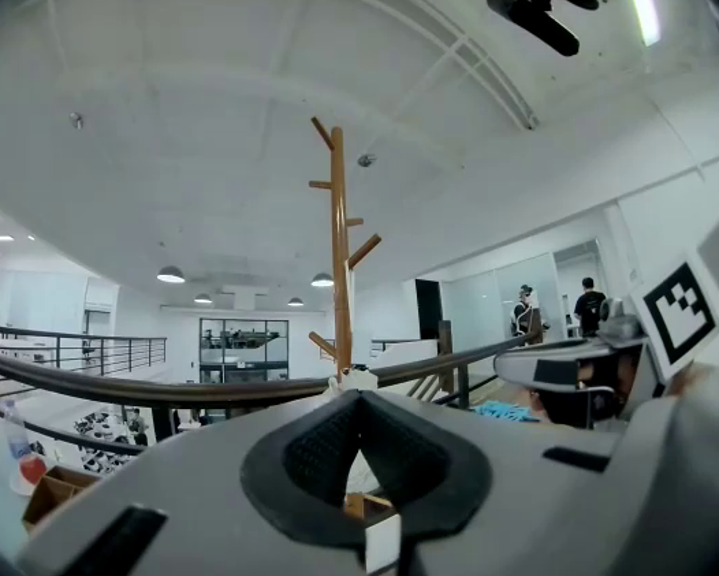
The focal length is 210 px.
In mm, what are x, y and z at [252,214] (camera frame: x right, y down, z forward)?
(-2045, -1420, 3557)

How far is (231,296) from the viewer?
606.3cm

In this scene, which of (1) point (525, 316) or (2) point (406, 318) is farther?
(2) point (406, 318)

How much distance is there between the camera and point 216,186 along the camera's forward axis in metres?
2.779

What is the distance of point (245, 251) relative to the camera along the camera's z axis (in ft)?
15.196

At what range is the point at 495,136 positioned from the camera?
2282mm

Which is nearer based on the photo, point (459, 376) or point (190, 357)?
point (459, 376)

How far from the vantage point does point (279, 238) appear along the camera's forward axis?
4.427m

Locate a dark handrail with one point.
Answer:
(85, 375)

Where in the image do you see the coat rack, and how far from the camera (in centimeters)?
(336,253), 42.4 centimeters

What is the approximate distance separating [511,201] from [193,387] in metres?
3.429

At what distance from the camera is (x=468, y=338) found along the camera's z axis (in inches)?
180.46

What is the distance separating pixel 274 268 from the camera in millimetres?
5743

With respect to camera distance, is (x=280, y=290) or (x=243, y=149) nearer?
(x=243, y=149)

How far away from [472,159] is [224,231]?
4831mm

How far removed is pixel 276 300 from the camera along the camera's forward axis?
6.974 m

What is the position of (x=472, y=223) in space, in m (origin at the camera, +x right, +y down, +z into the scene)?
(1.688, -0.965, 2.808)

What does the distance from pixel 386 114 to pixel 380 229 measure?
8.403 ft

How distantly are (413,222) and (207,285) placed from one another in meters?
6.019
